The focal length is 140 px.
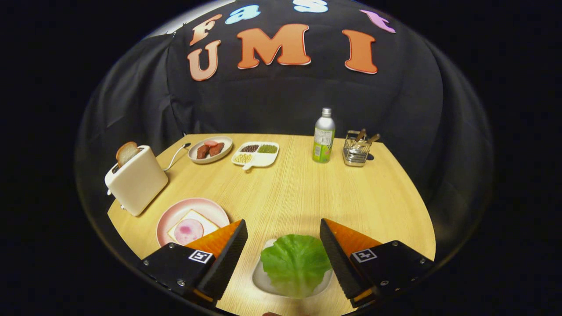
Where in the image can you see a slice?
(127, 152)

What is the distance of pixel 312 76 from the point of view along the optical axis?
0.53 metres

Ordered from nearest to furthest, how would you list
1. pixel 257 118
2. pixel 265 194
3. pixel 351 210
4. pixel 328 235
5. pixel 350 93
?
pixel 328 235 < pixel 351 210 < pixel 265 194 < pixel 350 93 < pixel 257 118

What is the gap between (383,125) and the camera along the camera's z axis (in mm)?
585

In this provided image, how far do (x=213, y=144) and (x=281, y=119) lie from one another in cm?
36.9

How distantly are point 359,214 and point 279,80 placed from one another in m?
0.69

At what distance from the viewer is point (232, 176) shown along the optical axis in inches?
16.59

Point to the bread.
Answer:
(199, 215)

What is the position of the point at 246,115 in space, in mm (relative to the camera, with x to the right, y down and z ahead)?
(-219, -314, 756)

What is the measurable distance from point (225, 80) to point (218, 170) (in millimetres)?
595

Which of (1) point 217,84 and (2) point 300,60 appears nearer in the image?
(2) point 300,60

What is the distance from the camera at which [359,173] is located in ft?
1.30

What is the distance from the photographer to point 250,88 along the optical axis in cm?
63.7

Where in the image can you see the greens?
[295, 263]

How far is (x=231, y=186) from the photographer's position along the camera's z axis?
0.38 meters

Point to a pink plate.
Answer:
(175, 213)

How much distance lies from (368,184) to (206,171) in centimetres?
51.4

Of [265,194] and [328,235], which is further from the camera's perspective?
[265,194]

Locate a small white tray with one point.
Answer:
(263, 280)

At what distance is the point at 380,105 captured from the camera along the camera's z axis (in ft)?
1.73

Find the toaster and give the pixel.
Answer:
[135,182]

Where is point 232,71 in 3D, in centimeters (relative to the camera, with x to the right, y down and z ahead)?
(-28.2, -57.0, 58.0)

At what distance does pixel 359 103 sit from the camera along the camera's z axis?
1.818 ft
